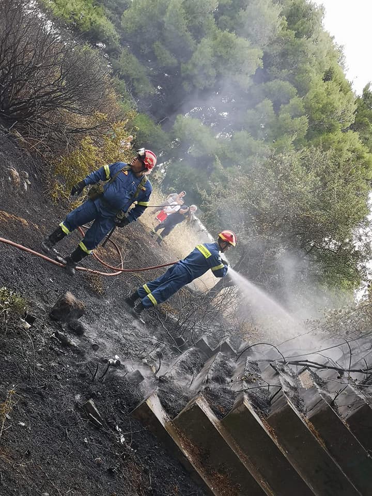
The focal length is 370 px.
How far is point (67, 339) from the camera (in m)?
3.574
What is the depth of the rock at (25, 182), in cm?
621.1
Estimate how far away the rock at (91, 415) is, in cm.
300.6
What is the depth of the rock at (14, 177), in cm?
584.8
